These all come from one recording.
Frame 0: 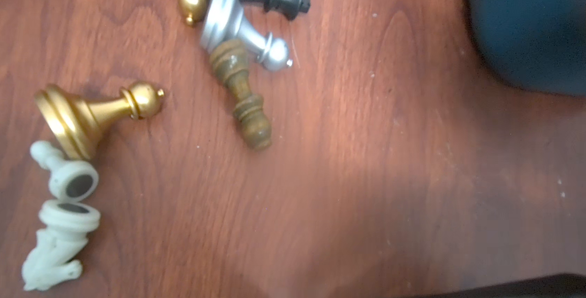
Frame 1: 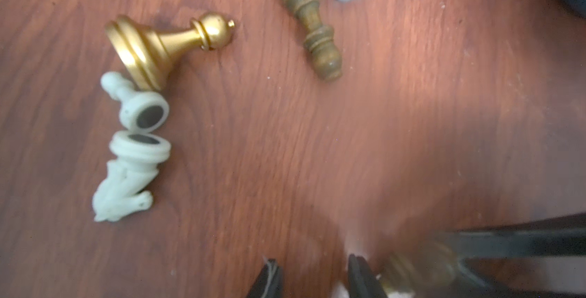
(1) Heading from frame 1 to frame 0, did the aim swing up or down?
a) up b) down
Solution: a
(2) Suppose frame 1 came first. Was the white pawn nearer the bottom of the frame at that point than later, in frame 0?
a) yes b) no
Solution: b
